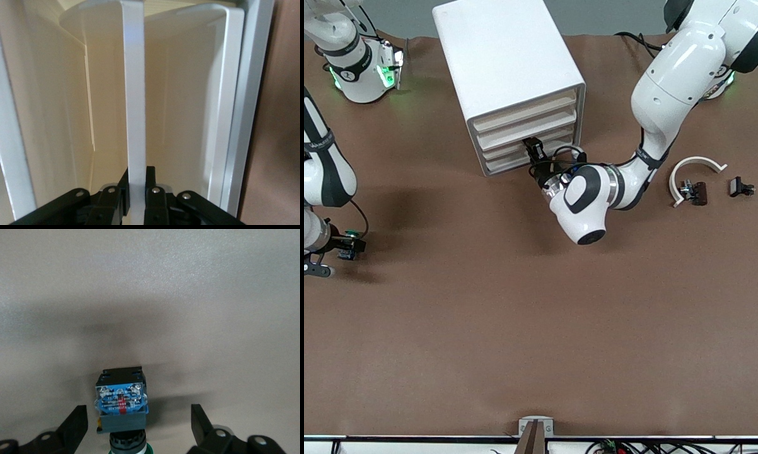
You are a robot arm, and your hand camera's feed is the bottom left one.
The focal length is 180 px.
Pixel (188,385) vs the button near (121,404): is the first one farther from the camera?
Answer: Yes
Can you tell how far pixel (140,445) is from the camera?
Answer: 138mm
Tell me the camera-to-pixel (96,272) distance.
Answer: 128mm
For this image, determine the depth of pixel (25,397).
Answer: 150mm
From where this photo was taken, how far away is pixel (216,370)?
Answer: 155mm
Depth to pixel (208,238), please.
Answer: 127mm
